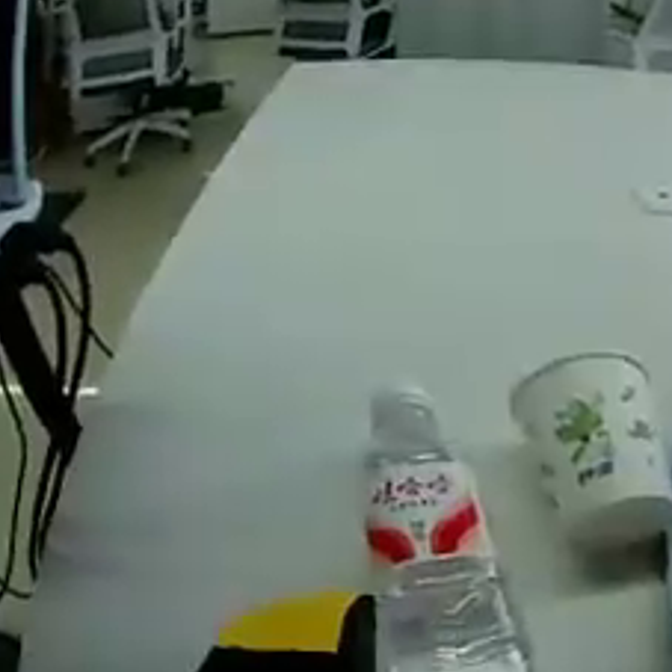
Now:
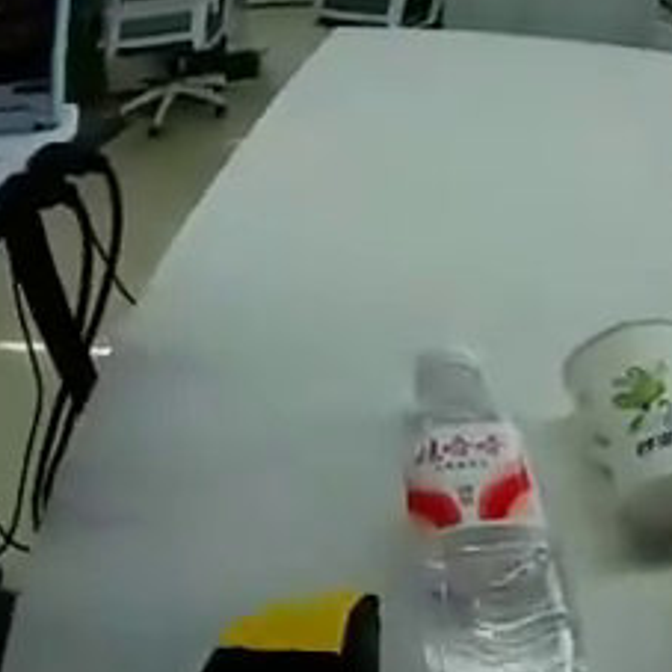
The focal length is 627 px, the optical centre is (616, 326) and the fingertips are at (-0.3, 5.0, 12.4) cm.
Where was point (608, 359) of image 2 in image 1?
[551, 392]
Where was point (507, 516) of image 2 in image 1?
[457, 549]
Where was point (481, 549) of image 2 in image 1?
[434, 580]
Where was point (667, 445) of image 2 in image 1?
[606, 474]
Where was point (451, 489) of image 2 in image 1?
[405, 527]
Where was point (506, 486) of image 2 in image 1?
[455, 521]
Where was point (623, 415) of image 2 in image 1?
[565, 447]
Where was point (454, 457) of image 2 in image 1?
[407, 496]
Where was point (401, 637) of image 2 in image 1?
[382, 649]
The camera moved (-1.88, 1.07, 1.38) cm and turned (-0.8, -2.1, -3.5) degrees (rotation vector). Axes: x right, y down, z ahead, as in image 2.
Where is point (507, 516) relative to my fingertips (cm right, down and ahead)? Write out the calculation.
In image 1: (457, 549)
Lens distortion: too large to triangulate
Depth by eye ≈ 20.2 cm
Right of the camera ≈ -3.7 cm
Down from the camera ≈ 6.4 cm
From the fingertips = (right, down, depth) − fingertips = (-3.7, 6.4, 20.2) − (-0.3, 5.0, 12.4) = (-3.4, 1.4, 7.8) cm
Between the fingers? no
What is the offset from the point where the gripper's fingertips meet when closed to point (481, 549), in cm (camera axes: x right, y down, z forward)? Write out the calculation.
In image 1: (434, 580)
Lens distortion: too large to triangulate
Depth by eye ≈ 19.4 cm
Right of the camera ≈ -4.5 cm
Down from the camera ≈ 7.3 cm
From the fingertips = (right, down, depth) − fingertips = (-4.5, 7.3, 19.4) − (-0.3, 5.0, 12.4) = (-4.2, 2.3, 7.0) cm
Between the fingers? no
